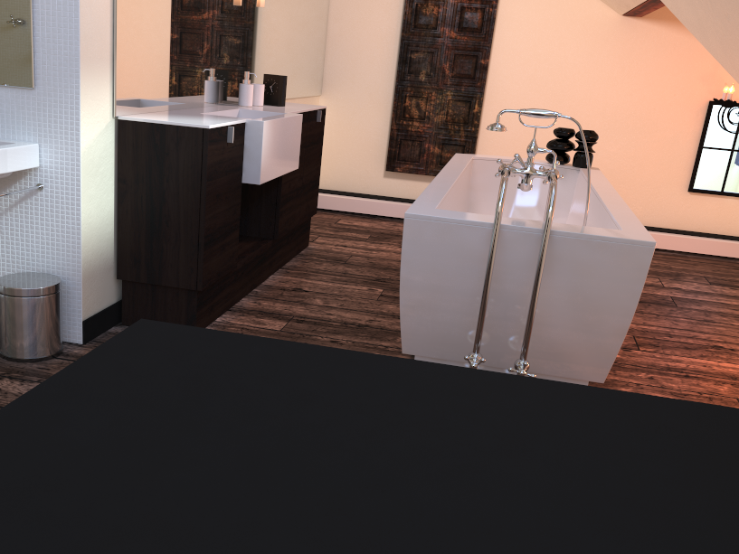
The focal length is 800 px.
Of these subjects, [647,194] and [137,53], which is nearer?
[137,53]

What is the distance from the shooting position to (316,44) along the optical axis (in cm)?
569

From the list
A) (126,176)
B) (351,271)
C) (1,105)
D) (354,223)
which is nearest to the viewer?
(1,105)

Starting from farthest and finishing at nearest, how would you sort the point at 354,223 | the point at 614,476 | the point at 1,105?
the point at 354,223
the point at 1,105
the point at 614,476

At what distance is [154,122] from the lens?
297 cm

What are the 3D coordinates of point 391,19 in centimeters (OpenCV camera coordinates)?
(16, -187, 584)

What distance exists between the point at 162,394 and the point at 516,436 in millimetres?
373

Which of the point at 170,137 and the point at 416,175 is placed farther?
the point at 416,175

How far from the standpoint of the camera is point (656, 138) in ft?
18.8

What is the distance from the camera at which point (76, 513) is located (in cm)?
62

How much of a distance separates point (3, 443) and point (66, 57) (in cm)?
230

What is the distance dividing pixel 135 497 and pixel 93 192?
247 cm

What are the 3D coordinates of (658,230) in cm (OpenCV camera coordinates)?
(205, -33, 577)

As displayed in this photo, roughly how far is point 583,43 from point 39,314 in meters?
4.29

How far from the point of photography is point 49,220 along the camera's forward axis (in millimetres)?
2891

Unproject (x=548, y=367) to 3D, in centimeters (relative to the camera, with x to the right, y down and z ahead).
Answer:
(64, 32, 288)

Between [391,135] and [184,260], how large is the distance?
3.17 metres

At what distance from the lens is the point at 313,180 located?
4.67 m

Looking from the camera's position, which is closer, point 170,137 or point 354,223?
point 170,137

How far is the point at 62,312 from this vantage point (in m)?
2.99

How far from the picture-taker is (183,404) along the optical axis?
0.83m

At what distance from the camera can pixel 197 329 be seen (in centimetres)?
105

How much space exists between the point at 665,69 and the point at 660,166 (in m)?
0.67
